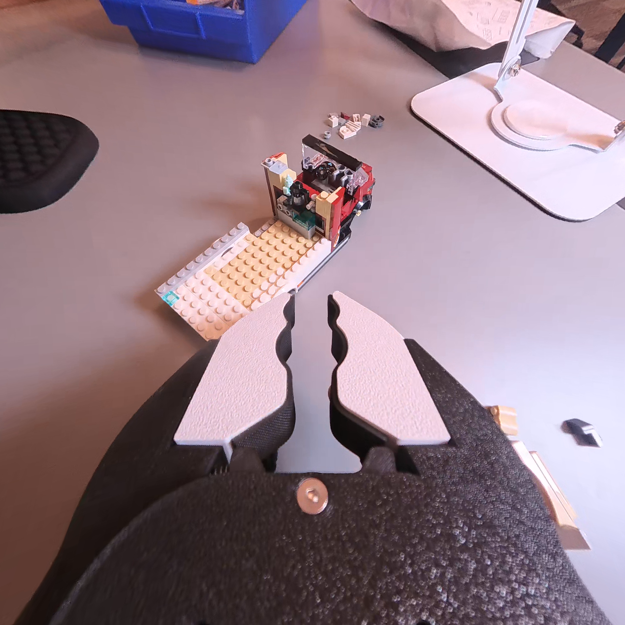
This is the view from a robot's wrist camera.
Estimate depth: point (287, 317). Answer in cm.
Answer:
11.2 centimeters
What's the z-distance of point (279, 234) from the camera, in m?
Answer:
0.204 meters
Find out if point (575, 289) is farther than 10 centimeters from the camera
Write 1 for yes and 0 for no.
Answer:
1
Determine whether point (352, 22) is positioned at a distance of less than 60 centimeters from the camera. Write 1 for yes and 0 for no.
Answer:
1
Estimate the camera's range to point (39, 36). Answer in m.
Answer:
0.389 meters
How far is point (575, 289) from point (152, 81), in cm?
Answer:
51.1 centimeters
